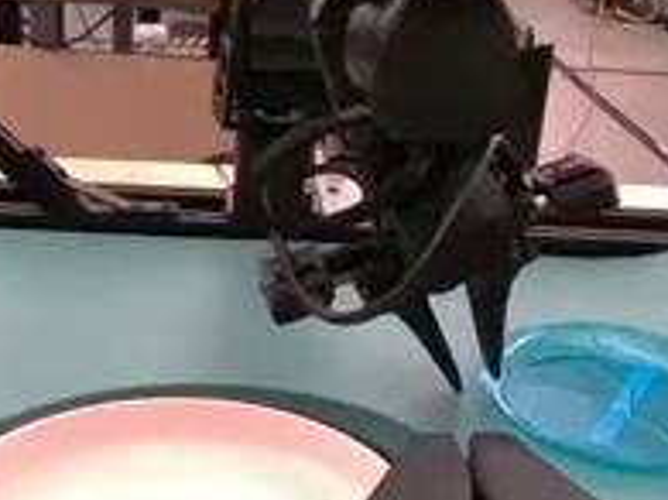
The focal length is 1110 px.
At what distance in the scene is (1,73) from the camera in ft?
5.939

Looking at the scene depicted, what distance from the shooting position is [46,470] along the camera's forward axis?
43.0 cm

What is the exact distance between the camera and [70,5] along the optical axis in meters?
2.020

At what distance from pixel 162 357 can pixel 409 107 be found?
0.229 meters

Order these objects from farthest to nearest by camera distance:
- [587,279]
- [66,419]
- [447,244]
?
1. [587,279]
2. [447,244]
3. [66,419]

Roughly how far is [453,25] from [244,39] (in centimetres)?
28.7

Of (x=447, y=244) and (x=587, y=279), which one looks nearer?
(x=447, y=244)

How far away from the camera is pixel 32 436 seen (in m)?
0.437

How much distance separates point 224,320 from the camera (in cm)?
65.3

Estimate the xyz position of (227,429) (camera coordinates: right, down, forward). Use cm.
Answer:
(-4.4, 7.6, 46.3)

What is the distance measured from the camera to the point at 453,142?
1.521 feet

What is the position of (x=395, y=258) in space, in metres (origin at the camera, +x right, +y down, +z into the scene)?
(0.029, 0.004, 0.525)

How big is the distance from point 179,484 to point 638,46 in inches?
204.10

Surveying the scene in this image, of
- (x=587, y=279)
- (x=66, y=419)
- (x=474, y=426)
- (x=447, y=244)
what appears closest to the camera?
(x=66, y=419)

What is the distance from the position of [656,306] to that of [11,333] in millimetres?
398

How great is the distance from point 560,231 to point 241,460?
0.418m

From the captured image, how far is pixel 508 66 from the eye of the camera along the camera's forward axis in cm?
45.4

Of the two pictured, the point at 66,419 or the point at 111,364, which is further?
the point at 111,364

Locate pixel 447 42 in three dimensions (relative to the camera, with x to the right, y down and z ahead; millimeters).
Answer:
(45, -81, 444)

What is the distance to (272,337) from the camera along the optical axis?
2.092 feet

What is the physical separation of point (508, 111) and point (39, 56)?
1.503 m

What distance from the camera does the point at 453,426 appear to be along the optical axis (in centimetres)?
55.7
